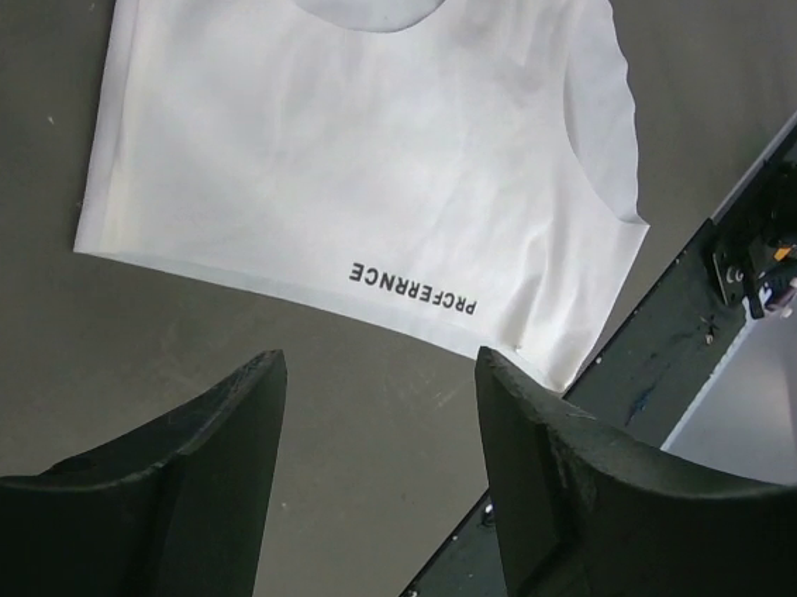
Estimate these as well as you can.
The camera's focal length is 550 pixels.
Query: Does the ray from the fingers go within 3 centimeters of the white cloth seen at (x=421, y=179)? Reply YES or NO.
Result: NO.
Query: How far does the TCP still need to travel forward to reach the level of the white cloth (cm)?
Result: 12.6 centimeters.
